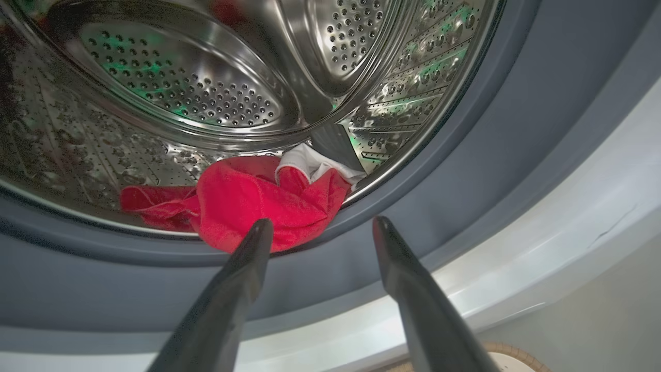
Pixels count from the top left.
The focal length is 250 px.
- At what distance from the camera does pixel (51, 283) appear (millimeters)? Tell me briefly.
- I'd estimate 147 millimetres.
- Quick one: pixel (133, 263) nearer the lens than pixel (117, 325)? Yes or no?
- no
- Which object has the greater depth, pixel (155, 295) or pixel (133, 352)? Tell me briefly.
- That would be pixel (155, 295).
